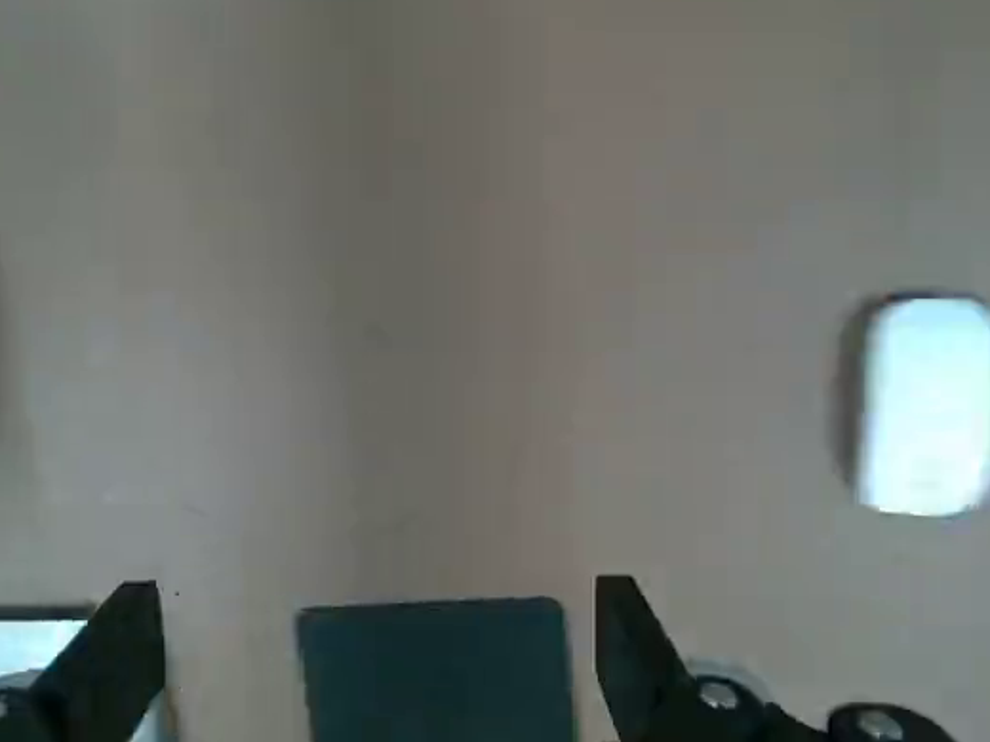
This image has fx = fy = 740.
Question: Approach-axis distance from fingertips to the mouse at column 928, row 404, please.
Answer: 21cm.

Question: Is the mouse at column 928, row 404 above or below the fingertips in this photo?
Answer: Above.

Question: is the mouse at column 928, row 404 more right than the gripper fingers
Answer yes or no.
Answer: Yes.

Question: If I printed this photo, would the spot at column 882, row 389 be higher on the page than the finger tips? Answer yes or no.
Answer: Yes.

